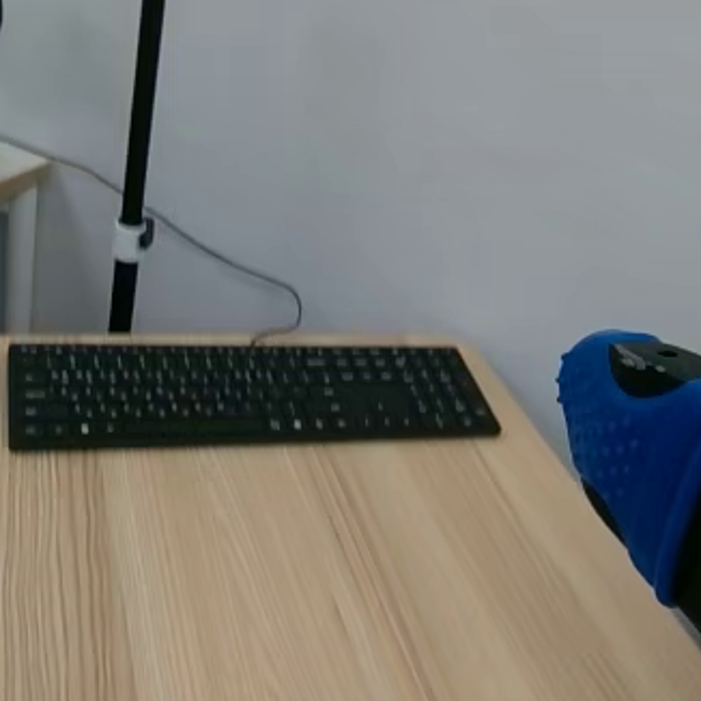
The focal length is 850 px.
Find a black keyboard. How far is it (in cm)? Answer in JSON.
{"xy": [76, 396], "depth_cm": 65.5}
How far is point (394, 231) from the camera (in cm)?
84.9
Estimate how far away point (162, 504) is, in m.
0.60
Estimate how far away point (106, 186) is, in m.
0.97
